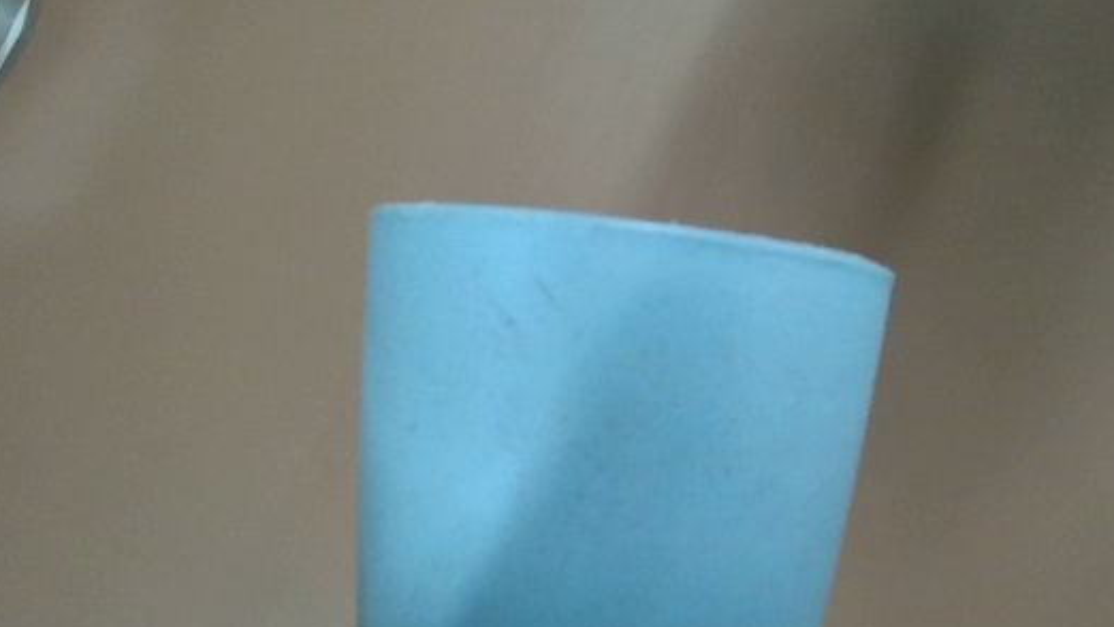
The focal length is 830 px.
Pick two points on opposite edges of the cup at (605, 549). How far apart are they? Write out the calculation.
Actual size ≈ 7.5 cm
Opposite edges: (360, 537), (836, 562)
Apparent size = sqrt((836 - 360)^2 + (562 - 537)^2) = 477 px
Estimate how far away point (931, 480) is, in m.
0.512
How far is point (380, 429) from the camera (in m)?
0.123
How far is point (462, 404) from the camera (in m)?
0.110
